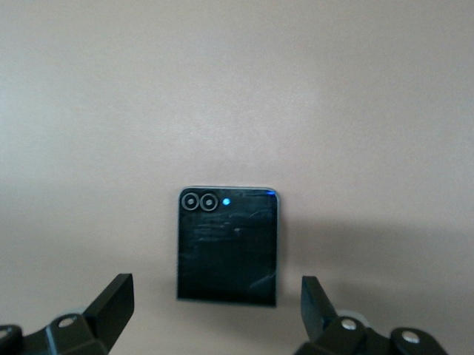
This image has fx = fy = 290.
What 3D move, in the hand's own frame, puts the fingertips on the phone near (227,228)?
=> Right by 0.3 cm, up by 2.0 cm and forward by 4.1 cm.
